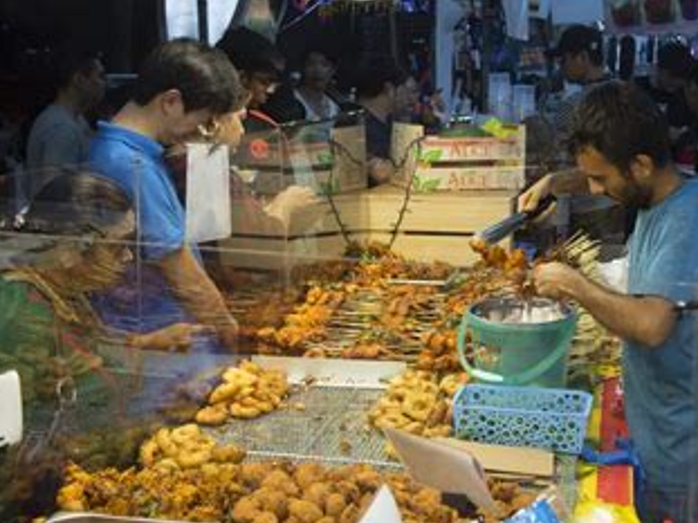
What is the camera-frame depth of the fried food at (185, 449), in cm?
263.9
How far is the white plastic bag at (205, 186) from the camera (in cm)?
336.6
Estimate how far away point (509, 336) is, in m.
2.945
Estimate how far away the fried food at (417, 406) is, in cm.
297.9
